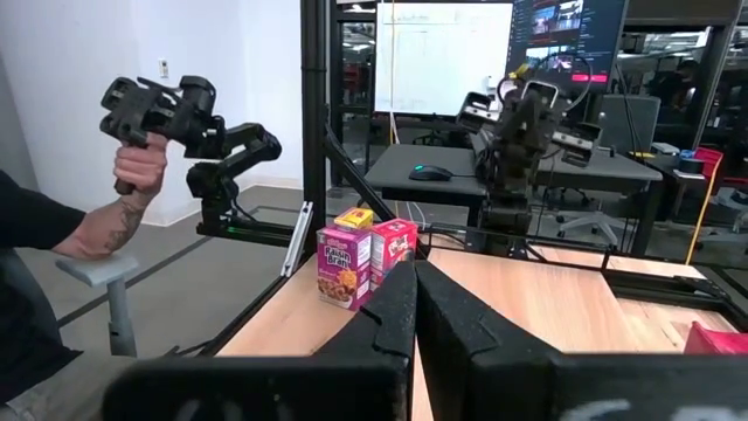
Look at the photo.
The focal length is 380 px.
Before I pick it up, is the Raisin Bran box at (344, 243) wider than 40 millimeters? Yes
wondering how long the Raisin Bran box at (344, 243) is It's 126 millimeters long.
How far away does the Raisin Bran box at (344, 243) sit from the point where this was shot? I'd estimate 574 millimeters.
